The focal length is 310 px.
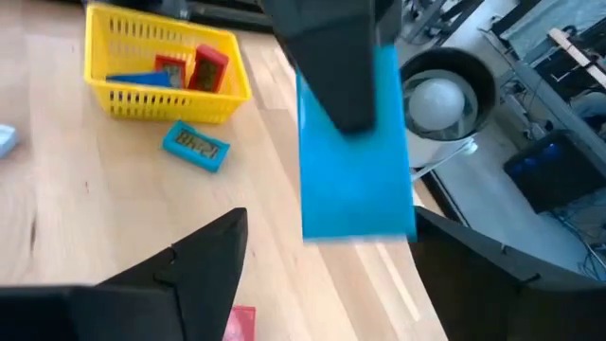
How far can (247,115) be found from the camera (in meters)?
0.40

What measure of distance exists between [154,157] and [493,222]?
7.438 feet

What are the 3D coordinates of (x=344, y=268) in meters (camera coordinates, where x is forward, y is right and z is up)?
(0.340, 0.047, -0.109)

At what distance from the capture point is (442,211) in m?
0.47

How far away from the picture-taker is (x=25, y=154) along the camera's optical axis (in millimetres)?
259

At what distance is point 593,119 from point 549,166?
447 millimetres

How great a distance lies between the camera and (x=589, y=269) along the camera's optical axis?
7.386 ft

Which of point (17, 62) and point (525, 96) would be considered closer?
point (17, 62)

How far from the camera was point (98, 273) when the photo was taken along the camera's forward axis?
0.24 metres

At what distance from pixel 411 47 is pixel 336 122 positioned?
11.062 ft

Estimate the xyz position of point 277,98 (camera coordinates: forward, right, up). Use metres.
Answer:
(0.446, -0.034, 0.104)

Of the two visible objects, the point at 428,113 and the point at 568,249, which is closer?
the point at 428,113

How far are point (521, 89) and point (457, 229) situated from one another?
3.35m

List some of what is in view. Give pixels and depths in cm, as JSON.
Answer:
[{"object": "red block", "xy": [208, 68], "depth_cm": 35.1}]

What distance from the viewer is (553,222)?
7.871 feet

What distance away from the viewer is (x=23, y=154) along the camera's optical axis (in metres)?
0.26

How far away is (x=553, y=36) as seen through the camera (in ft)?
7.31
